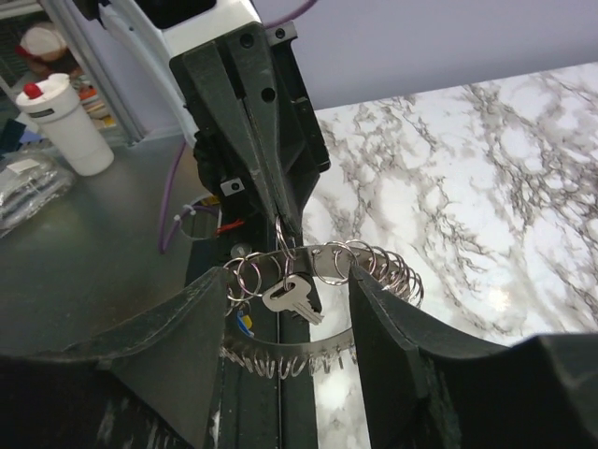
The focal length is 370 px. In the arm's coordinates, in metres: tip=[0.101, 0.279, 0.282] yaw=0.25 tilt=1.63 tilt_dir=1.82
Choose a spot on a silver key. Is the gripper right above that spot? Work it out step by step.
Silver key: pixel (295, 299)
Where the gripper would land: (334, 442)
Error right in the picture ~ -0.001 m
Error up in the picture ~ 0.011 m
Picture right, in the arm's axes = (cos(yaw), sin(yaw)) = (cos(0.25), sin(0.25)) = (0.969, 0.247)
Picture up, in the arm's axes = (-sin(yaw), cos(yaw)) = (-0.247, 0.969)
Move = error right * picture right + error up * picture up = -0.001 * (0.969, 0.247) + 0.011 * (-0.247, 0.969) = (-0.004, 0.010) m
Goal = tip + move = (0.101, 0.279) + (-0.004, 0.010) = (0.097, 0.289) m
Distance to move = sqrt((-0.004)**2 + 0.010**2) = 0.011 m
Lined up (within 0.02 m)? 0.011 < 0.02, so yes
